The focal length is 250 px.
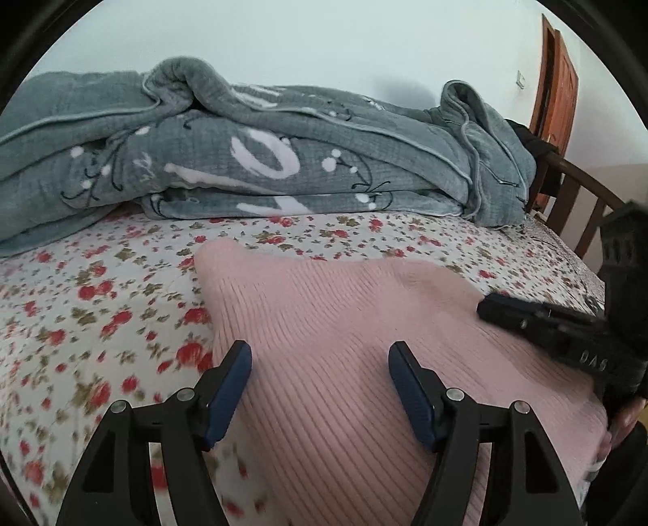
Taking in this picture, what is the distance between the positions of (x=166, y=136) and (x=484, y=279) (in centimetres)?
44.7

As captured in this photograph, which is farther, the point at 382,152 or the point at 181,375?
the point at 382,152

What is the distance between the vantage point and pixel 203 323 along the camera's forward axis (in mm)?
172

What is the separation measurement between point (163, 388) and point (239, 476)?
0.072m

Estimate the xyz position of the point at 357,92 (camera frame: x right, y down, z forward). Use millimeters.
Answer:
(108, -540, 553)

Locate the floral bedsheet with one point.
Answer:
(101, 292)

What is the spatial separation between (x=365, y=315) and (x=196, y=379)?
0.116 metres

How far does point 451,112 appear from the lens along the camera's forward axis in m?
0.453

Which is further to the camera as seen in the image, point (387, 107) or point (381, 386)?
point (387, 107)

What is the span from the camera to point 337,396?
4.05 inches

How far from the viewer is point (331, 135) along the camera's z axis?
31.1 cm

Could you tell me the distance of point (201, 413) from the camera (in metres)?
0.066

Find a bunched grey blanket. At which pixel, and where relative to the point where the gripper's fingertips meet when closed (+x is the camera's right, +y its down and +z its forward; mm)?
(263, 162), offset (-70, -183, 149)

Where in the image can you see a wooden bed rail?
(562,204)

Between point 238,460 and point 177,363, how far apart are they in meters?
0.075

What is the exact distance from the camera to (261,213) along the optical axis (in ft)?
1.009

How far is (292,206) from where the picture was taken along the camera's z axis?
323 mm

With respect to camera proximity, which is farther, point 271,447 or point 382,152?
point 382,152

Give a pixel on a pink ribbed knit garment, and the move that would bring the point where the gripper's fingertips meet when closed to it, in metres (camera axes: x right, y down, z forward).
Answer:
[344, 306], offset (0.016, -0.018, 0.032)

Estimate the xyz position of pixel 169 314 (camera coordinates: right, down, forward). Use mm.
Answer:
(-120, 27, 171)

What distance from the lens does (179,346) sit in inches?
5.94
